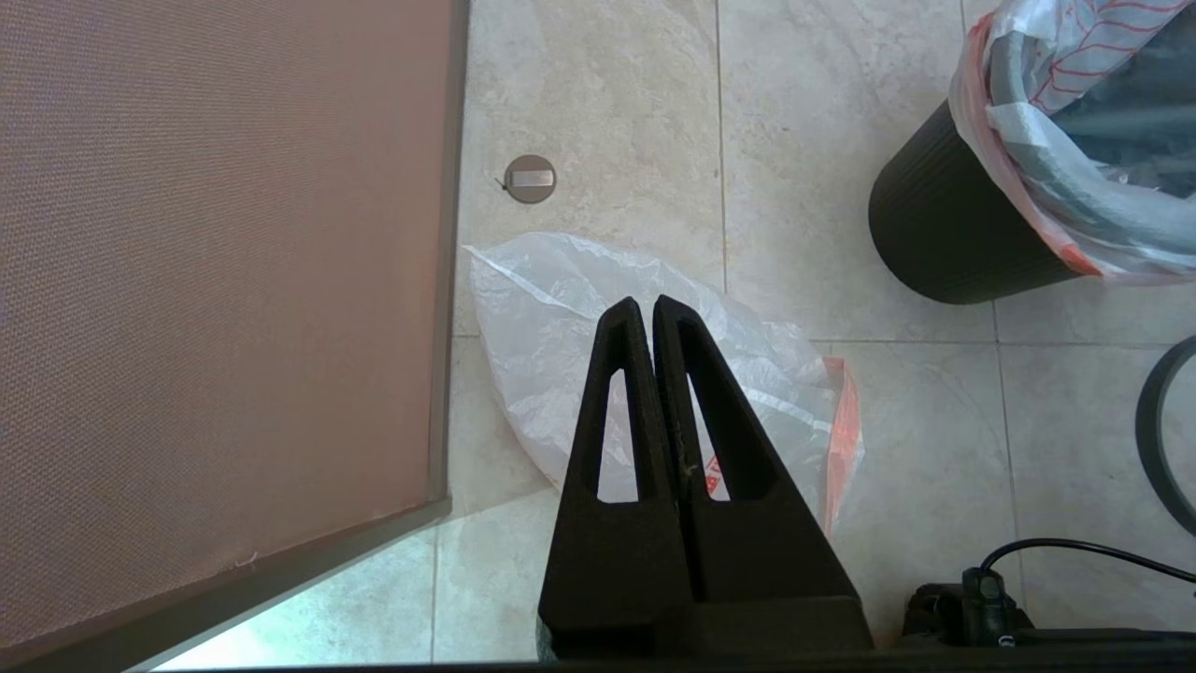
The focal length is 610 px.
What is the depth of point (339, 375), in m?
0.397
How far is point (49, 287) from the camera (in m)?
0.203
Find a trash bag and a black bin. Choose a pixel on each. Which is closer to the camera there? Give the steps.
Trash bag: pixel (549, 279), depth ~ 53.3 cm
Black bin: pixel (961, 249), depth ~ 60.3 cm
Depths: 53.3 < 60.3
Closer to the camera: trash bag
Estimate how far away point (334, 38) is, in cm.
38.8
